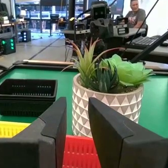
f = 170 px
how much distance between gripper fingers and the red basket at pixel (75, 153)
6 inches.
